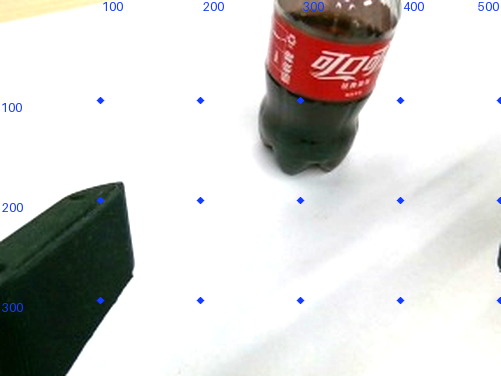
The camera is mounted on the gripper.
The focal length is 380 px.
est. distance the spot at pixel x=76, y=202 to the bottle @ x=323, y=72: 13.3 centimetres
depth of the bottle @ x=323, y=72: 17.8 centimetres
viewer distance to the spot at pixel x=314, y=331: 18.5 centimetres
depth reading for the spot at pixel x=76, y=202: 8.1 centimetres
